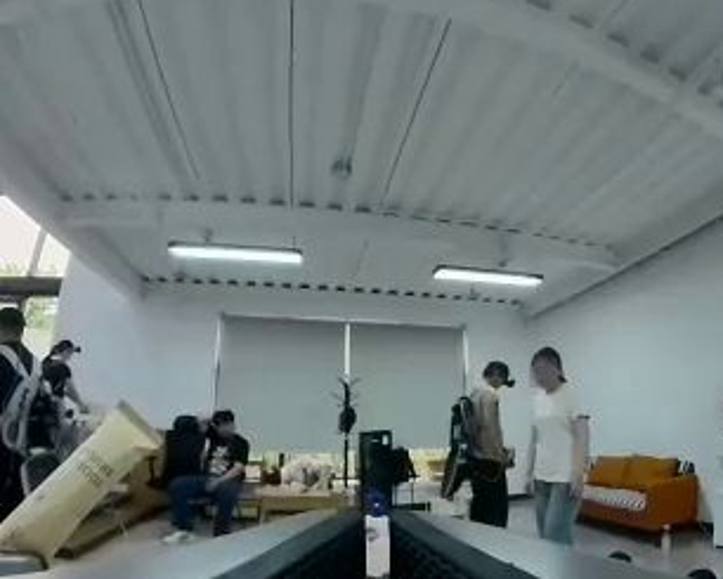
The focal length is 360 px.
Could you estimate how far the surface at [476, 199] is from the camera? Give it in metres.
2.78 m.
Camera-wise, the surface at [284, 204] or the surface at [445, 296], which is closer?
The surface at [284, 204].
What is the distance between the camera and the surface at [433, 362]? Give it in metres.
4.68 m.
how far away is the surface at [542, 298] from the camera in this shot
Give it in metres.
4.52 m.
Can you tell how far the surface at [74, 265] is from the camera? Give it in metres.
4.33 m.
Along the viewing direction, how far away is the surface at [383, 355]? Give it in metres.
4.64 m.
